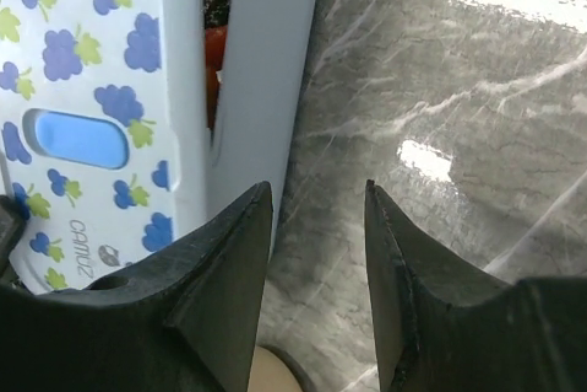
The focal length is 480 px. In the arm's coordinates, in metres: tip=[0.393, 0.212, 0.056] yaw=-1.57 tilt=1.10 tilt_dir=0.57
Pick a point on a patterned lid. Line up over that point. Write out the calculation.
Patterned lid: pixel (67, 52)
Going straight down, the gripper lands at: (404, 182)
Error right in the image: about -0.074 m
Error up in the image: about 0.047 m
Image right, in the arm's axes = (cos(yaw), sin(yaw)) = (cos(-1.57), sin(-1.57)) = (0.001, -1.000)
Image up, in the arm's axes = (-sin(yaw), cos(yaw)) = (1.000, 0.001)
Move = error right * image right + error up * image up = -0.074 * (0.001, -1.000) + 0.047 * (1.000, 0.001) = (0.047, 0.074) m
Target = tip + move = (0.393, 0.212) + (0.047, 0.074) = (0.440, 0.286) m
Length of the move = sqrt(0.047^2 + 0.074^2) = 0.088 m
Lined up already (within 0.02 m)? 0.088 >= 0.02, so no
